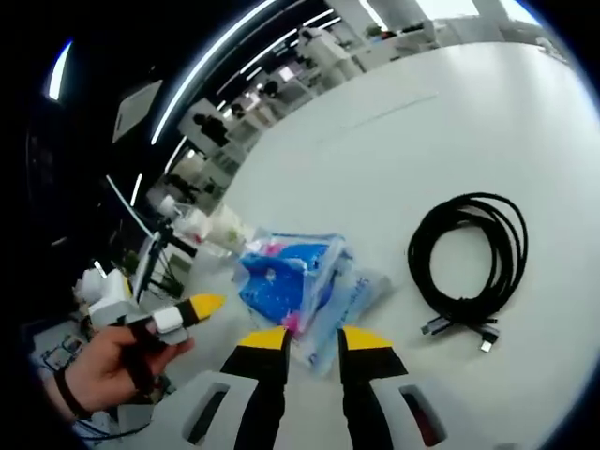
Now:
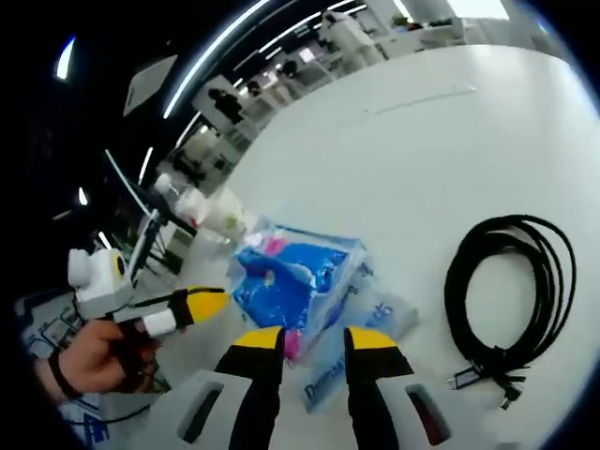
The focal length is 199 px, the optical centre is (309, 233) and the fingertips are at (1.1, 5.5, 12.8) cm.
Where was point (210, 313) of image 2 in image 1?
[216, 308]
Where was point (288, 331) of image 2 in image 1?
[289, 315]
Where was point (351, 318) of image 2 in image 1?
[338, 295]
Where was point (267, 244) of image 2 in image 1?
[266, 249]
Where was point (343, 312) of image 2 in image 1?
[332, 292]
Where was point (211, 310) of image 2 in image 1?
[216, 304]
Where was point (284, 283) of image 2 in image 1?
[283, 276]
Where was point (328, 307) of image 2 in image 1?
[319, 286]
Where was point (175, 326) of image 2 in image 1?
[182, 323]
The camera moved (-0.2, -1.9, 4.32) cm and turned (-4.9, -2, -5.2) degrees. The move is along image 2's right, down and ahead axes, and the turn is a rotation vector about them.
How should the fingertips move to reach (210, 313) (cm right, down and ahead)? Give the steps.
Match in image 1: (216, 308)
Lens distortion: too large to triangulate
Depth by eye ≈ 17.5 cm
Right of the camera ≈ -10.2 cm
Down from the camera ≈ 8.3 cm
From the fingertips = (right, down, depth) - fingertips = (-10.2, 8.3, 17.5) - (1.1, 5.5, 12.8) = (-11.3, 2.8, 4.7) cm
Between the fingers? no
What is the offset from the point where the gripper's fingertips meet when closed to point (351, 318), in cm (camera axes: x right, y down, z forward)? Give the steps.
Match in image 1: (338, 295)
Lens distortion: too large to triangulate
Depth by eye ≈ 13.6 cm
Right of the camera ≈ 3.1 cm
Down from the camera ≈ 6.3 cm
From the fingertips = (right, down, depth) - fingertips = (3.1, 6.3, 13.6) - (1.1, 5.5, 12.8) = (2.0, 0.8, 0.8) cm
Between the fingers? maybe
